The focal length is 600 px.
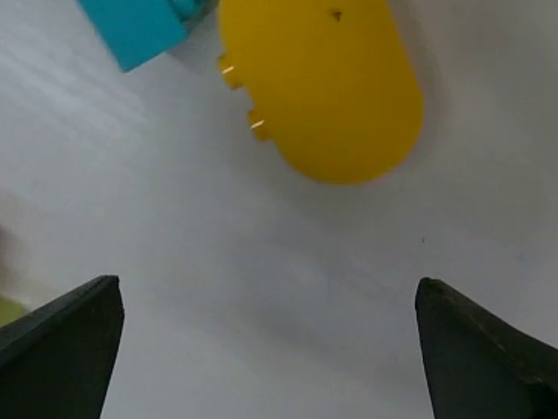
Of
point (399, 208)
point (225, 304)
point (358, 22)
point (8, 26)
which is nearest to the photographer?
point (358, 22)

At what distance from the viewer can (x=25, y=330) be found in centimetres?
10.5

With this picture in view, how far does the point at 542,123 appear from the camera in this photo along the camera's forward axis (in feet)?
0.58

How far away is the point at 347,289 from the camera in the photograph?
0.689 ft

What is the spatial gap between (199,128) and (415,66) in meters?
0.07

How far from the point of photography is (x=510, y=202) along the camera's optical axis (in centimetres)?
19.0

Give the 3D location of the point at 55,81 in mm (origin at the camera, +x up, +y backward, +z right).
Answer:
(38, -179, -67)

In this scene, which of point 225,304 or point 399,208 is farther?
point 225,304

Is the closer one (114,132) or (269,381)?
(114,132)

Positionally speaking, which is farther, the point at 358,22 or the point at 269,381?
the point at 269,381

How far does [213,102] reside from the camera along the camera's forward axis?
18.0 centimetres

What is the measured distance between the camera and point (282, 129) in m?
0.15

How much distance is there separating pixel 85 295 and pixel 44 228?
0.291 ft

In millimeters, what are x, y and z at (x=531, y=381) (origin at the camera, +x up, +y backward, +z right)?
(-24, -81, 35)

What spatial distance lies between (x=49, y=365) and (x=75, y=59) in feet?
0.33

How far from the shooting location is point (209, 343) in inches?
8.89

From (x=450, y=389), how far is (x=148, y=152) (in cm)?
11.7

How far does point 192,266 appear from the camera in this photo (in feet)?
0.69

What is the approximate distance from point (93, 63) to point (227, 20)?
0.186ft

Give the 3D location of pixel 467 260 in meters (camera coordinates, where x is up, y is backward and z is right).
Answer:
(-0.017, -0.201, 0.064)

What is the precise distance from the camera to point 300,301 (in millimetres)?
214

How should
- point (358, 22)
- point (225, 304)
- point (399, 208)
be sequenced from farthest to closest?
point (225, 304) > point (399, 208) > point (358, 22)

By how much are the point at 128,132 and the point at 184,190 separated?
25 mm
